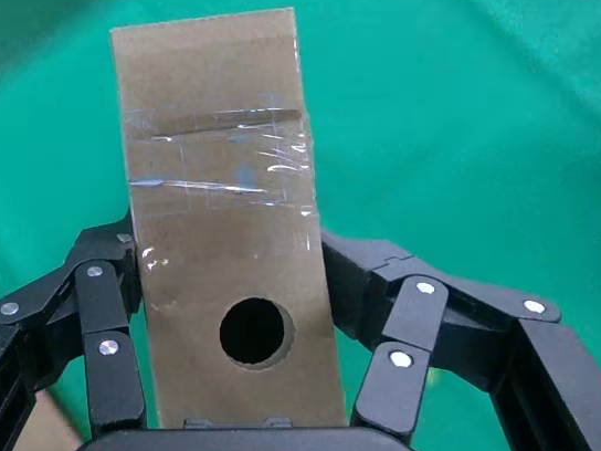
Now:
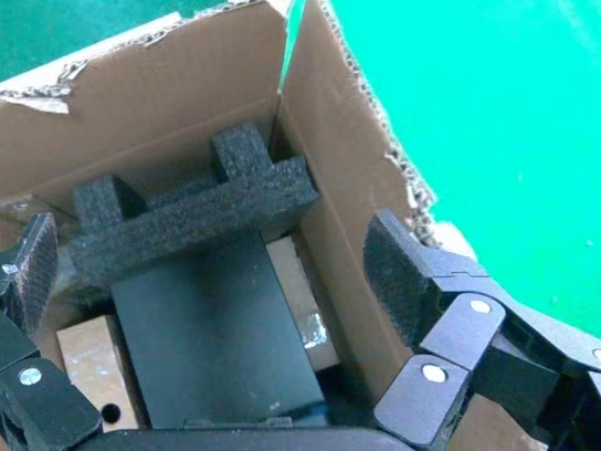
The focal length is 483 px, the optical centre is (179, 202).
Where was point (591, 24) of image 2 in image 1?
hidden
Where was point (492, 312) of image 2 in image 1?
on the gripper
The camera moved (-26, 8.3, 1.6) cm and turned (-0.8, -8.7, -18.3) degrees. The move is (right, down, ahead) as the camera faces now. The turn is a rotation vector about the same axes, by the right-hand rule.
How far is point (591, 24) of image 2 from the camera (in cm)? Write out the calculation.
Same point in image 1: hidden, so can't triangulate
Depth ≈ 43.2 cm
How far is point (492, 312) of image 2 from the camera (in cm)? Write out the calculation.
Same point in image 1: it moves with the camera, so can't triangulate
Depth ≈ 10.4 cm
